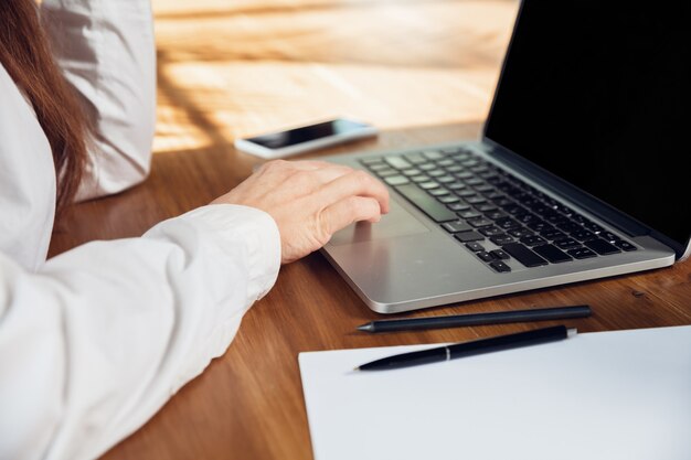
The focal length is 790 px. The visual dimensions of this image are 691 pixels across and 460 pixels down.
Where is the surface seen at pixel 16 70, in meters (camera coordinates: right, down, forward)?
(-0.33, -0.16, 0.78)

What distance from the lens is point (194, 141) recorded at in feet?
3.72

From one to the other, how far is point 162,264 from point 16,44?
13.9 inches

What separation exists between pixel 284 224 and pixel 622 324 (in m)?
0.31

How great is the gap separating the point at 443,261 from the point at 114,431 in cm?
34

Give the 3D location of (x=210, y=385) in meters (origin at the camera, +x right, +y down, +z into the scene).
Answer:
(-0.10, 0.12, 0.59)

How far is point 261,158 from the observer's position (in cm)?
108

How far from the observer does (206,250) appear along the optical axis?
0.61 metres

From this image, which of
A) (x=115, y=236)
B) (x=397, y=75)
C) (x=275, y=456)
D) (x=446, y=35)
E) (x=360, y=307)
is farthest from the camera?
(x=446, y=35)

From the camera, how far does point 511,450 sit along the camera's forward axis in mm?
517

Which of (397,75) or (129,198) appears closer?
(129,198)

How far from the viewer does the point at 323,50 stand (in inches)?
63.0

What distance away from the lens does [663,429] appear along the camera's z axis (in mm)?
540

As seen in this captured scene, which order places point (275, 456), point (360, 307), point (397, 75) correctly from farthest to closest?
point (397, 75) > point (360, 307) > point (275, 456)

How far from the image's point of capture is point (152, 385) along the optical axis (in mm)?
543

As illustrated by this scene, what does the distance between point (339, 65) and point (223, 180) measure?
0.58 meters

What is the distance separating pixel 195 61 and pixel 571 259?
3.20ft

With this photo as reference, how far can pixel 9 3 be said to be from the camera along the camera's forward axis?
2.55 ft

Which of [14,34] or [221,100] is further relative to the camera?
[221,100]

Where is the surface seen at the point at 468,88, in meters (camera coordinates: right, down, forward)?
(0.22, -0.25, 1.42)

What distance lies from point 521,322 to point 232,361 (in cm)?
24

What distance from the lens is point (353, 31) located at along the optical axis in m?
1.75

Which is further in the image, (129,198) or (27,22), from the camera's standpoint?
(129,198)
